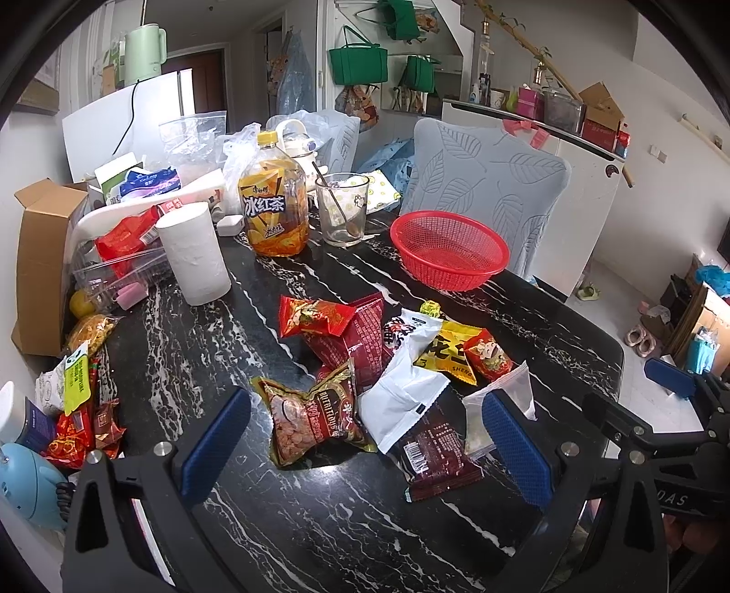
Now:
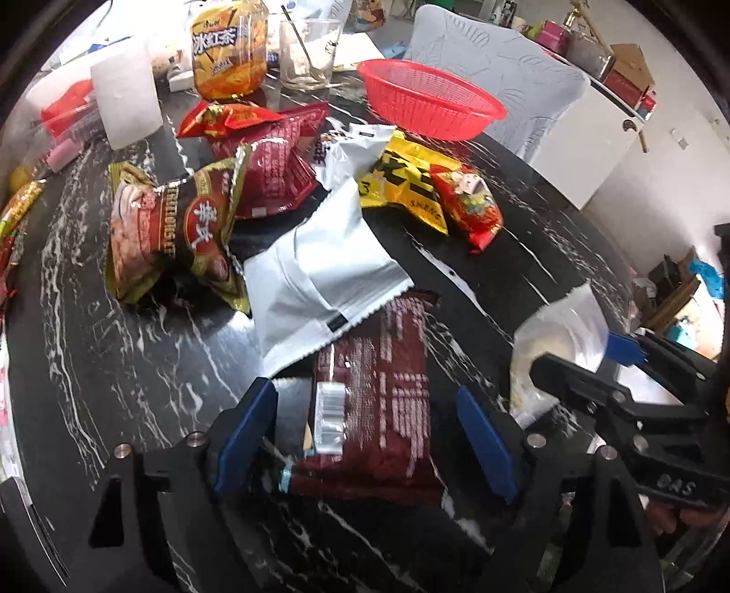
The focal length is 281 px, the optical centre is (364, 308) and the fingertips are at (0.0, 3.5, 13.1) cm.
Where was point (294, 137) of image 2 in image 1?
[377, 334]
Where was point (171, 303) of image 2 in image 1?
[313, 457]
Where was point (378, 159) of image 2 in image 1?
[430, 343]
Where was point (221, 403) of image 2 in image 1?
[365, 511]
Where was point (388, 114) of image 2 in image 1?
[421, 277]
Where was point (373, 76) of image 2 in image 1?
[407, 252]
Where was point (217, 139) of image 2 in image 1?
[313, 332]
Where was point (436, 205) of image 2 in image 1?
[468, 368]
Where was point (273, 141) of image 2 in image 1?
[365, 343]
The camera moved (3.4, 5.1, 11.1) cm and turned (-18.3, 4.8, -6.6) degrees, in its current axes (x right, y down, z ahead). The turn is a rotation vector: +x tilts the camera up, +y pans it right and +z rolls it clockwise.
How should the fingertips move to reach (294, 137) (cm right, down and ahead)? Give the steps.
Same point in image 1: (377, 334)
Lens distortion: too large to triangulate
Estimated depth ≈ 14.3 cm
Right of the camera ≈ -4.2 cm
Down from the camera ≈ -10.4 cm
From the fingertips = (right, down, depth) − fingertips = (-4.2, -10.4, 14.3) − (0.0, 3.5, 13.1) = (-4.2, -13.9, 1.2) cm
Between the fingers? no
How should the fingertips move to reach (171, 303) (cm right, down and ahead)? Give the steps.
Same point in image 1: (313, 457)
Lens distortion: too large to triangulate
Estimated depth ≈ 12.9 cm
Right of the camera ≈ -10.7 cm
Down from the camera ≈ -0.3 cm
From the fingertips = (right, down, depth) − fingertips = (-10.7, -0.3, 12.9) − (0.0, 3.5, 13.1) = (-10.7, -3.8, -0.2) cm
Between the fingers? no
